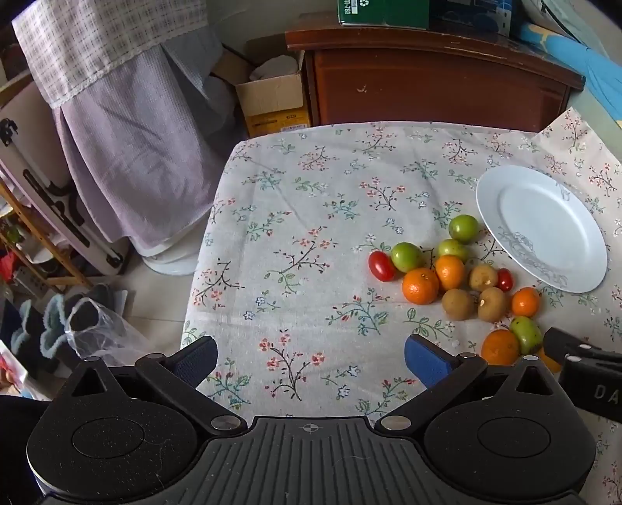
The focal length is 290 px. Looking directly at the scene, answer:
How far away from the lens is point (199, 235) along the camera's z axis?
627mm

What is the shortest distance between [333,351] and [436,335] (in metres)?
0.088

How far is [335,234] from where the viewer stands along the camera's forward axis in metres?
0.298

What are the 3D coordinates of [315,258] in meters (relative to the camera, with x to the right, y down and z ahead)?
(0.003, -0.010, 0.283)

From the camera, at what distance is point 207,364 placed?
0.396 feet

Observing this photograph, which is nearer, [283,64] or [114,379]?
[114,379]

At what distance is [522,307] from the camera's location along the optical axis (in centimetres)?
20.6

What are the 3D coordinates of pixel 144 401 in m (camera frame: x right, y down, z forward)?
(-0.044, 0.035, 0.062)

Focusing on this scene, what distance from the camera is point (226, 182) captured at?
363 mm

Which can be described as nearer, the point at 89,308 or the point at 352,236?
the point at 352,236

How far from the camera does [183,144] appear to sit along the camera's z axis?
45.6cm

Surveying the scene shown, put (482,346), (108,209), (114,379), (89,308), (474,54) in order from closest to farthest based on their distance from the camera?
(114,379) < (482,346) < (474,54) < (89,308) < (108,209)

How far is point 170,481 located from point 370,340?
8.08 inches

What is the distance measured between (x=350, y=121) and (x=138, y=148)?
0.376m

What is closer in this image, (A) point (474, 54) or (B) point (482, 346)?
(B) point (482, 346)

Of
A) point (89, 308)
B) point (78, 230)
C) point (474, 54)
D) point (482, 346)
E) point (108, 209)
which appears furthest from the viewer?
point (78, 230)

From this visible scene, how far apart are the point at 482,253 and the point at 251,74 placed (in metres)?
0.655

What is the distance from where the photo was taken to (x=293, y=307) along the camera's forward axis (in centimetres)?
25.3

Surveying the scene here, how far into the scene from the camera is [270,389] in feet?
0.694

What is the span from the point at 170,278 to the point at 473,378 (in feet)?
2.502

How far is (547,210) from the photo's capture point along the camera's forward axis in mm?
284

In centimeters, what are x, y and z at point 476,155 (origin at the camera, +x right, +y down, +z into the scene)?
(23.8, -16.4, 34.8)
